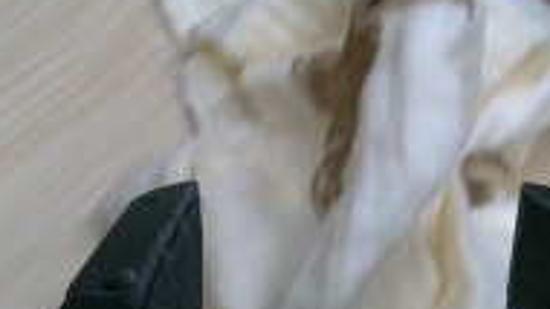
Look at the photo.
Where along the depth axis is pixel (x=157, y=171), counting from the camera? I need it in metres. about 0.186 m
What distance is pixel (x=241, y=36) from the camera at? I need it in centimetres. about 20.3 cm
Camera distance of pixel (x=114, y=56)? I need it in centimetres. about 21.4 cm
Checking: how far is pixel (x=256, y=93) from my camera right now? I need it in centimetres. about 18.8 cm
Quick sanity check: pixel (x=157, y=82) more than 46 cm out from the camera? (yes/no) no
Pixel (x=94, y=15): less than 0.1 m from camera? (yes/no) no
